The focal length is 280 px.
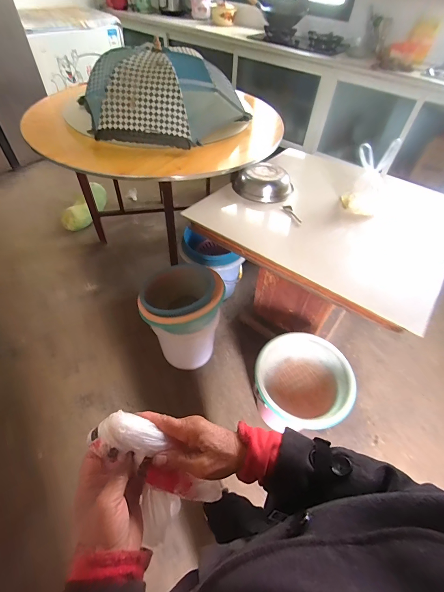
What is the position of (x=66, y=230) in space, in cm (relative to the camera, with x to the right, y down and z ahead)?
(-102.7, -43.4, 186.3)

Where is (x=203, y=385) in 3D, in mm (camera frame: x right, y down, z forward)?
(-82, 410, 1283)

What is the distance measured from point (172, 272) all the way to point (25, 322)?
35.28 inches

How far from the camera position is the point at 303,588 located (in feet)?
0.474

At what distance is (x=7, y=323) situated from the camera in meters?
1.436

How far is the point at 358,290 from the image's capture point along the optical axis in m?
1.309

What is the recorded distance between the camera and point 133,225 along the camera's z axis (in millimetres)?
1961

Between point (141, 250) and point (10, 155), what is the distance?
1.465 meters

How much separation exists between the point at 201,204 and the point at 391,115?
170.6cm

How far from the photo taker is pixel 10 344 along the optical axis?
1375 millimetres

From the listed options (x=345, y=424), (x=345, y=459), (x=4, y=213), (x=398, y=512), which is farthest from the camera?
(x=4, y=213)

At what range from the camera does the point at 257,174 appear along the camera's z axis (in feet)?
3.419

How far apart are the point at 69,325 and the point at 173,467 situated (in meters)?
1.375

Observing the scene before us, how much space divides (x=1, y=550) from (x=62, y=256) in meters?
1.390

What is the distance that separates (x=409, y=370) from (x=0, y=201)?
2.767m

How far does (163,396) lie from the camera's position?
125.4 cm

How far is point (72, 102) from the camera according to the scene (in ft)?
4.244

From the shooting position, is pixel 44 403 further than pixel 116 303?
No

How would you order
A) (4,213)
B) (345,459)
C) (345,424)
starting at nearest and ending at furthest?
(345,459)
(345,424)
(4,213)

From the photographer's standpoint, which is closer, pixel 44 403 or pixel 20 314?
pixel 44 403

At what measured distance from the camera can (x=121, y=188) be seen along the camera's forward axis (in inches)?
83.90

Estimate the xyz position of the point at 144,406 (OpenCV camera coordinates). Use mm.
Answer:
(-338, 482, 1232)

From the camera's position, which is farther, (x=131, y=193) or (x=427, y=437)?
(x=131, y=193)
